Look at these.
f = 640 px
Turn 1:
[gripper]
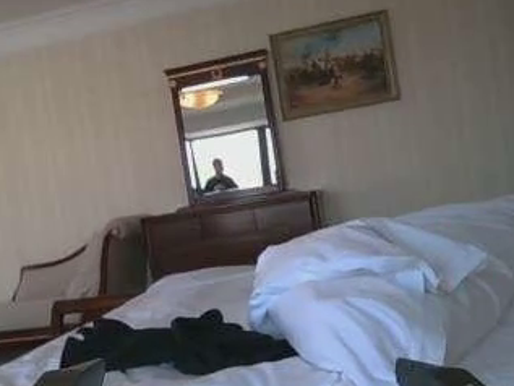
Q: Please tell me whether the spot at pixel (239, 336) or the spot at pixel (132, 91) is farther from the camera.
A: the spot at pixel (132, 91)
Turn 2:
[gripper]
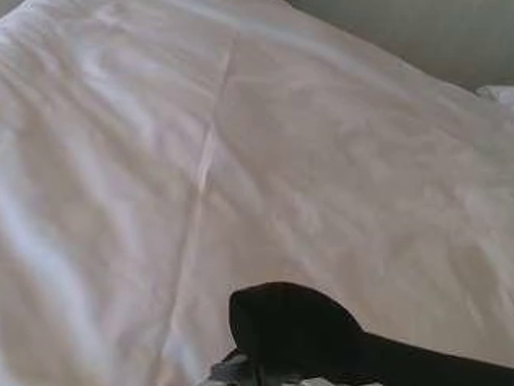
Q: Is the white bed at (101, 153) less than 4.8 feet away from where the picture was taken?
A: yep
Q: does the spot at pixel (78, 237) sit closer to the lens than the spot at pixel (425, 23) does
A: yep
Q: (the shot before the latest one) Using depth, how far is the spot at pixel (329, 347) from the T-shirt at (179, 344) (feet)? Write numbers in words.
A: one foot
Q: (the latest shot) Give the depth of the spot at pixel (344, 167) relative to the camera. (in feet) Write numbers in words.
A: three feet
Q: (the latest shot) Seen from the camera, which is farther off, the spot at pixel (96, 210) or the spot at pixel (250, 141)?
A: the spot at pixel (250, 141)
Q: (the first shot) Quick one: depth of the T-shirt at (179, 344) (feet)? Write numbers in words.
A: four feet
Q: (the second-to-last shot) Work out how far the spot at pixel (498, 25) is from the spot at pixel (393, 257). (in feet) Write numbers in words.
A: twelve feet
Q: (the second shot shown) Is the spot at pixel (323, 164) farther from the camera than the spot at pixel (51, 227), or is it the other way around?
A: the spot at pixel (323, 164)
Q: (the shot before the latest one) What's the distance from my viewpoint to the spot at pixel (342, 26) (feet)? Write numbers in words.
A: fourteen feet
